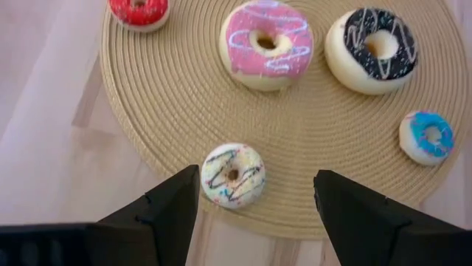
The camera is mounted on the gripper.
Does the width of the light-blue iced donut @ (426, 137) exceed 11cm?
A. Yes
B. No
B
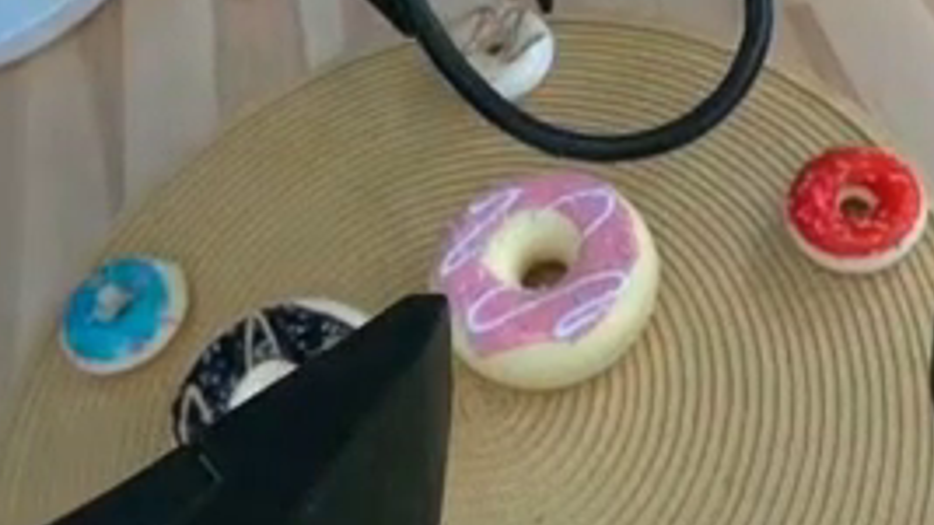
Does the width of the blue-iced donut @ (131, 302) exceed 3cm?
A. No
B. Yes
B
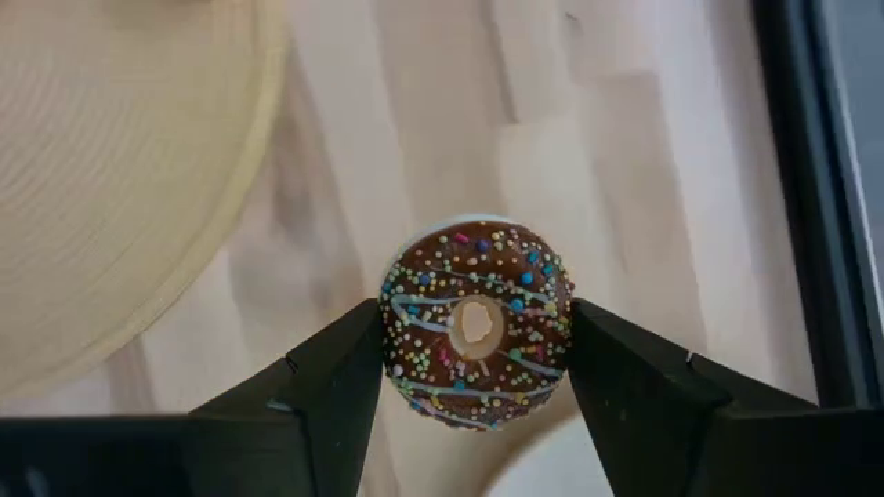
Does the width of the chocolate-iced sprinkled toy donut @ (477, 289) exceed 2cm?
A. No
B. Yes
B
